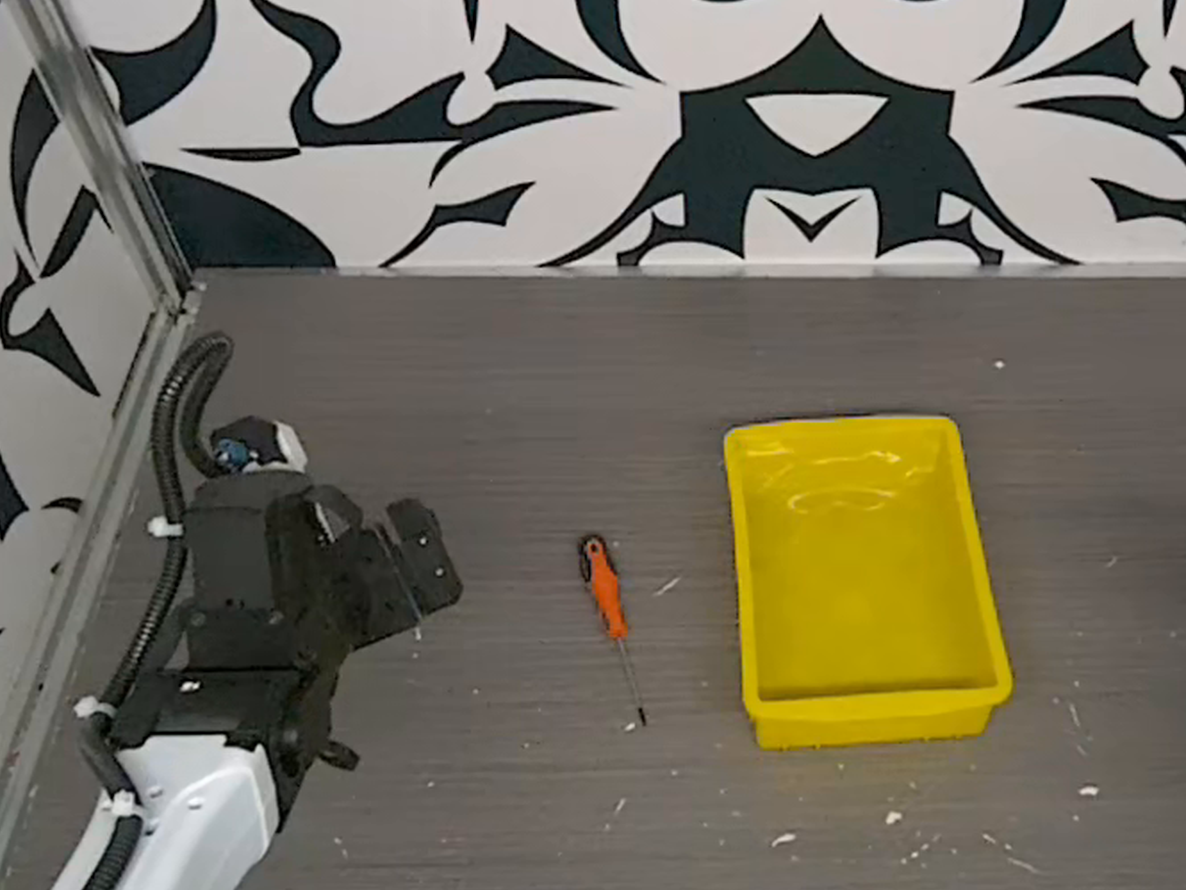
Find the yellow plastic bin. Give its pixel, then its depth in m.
(867, 593), 1.025 m
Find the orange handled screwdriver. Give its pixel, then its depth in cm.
(610, 601), 100.3 cm
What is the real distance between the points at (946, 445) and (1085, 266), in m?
0.342
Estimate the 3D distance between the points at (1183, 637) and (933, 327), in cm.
37.8
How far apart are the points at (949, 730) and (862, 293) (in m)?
0.456
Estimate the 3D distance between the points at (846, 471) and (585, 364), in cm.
28.7
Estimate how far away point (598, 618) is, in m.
0.994
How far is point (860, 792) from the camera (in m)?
0.926
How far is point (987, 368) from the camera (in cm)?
117.2
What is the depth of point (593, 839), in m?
0.902
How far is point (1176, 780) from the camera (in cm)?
92.8
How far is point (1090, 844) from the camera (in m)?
0.908
